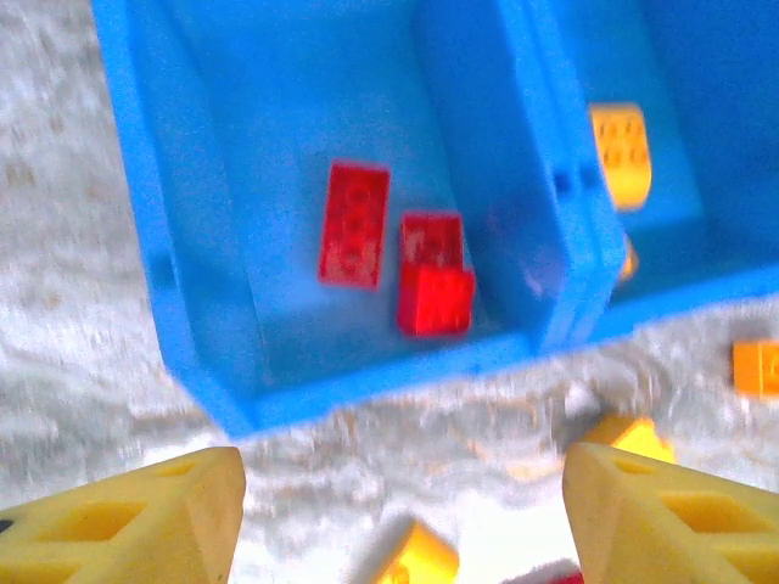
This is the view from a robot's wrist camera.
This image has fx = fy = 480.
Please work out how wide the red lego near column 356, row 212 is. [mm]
Roughly 32 mm
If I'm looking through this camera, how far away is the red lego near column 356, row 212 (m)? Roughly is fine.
Roughly 0.26 m
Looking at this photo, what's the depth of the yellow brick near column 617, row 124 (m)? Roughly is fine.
Roughly 0.27 m
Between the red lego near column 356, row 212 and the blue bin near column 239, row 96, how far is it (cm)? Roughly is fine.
Roughly 10 cm
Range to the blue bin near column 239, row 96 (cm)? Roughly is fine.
Roughly 27 cm
